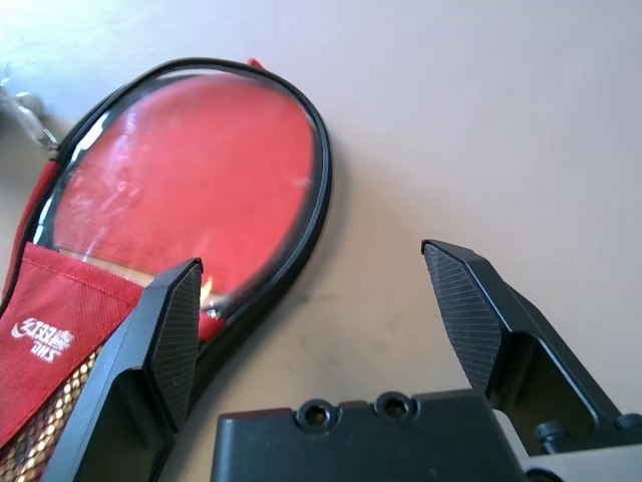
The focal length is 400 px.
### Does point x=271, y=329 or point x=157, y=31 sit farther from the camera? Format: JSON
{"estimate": "point x=157, y=31"}

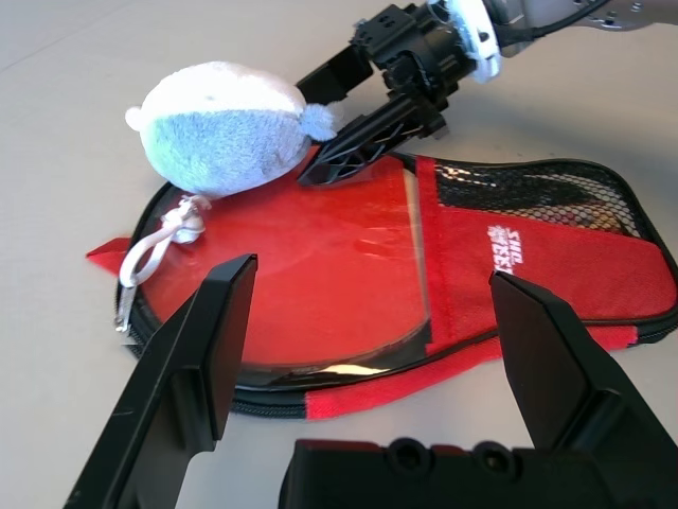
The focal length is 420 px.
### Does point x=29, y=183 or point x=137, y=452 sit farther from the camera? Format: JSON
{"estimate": "point x=29, y=183"}

